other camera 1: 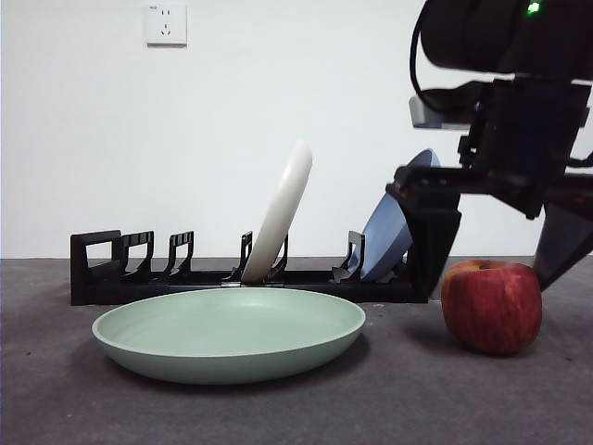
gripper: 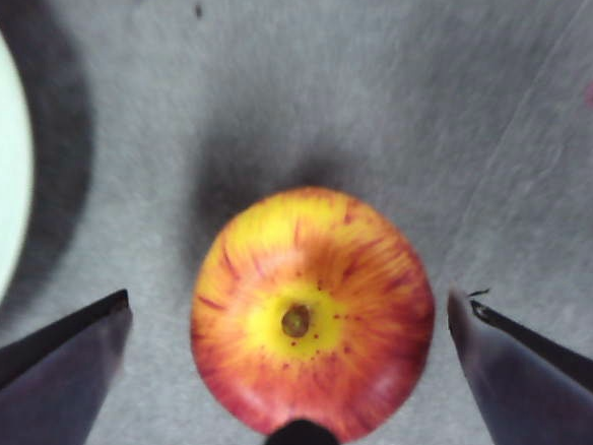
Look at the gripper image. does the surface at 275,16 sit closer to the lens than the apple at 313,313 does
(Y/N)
N
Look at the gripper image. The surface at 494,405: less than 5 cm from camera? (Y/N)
N
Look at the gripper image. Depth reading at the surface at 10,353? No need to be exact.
9 cm
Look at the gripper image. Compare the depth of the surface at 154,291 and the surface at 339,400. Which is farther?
The surface at 154,291
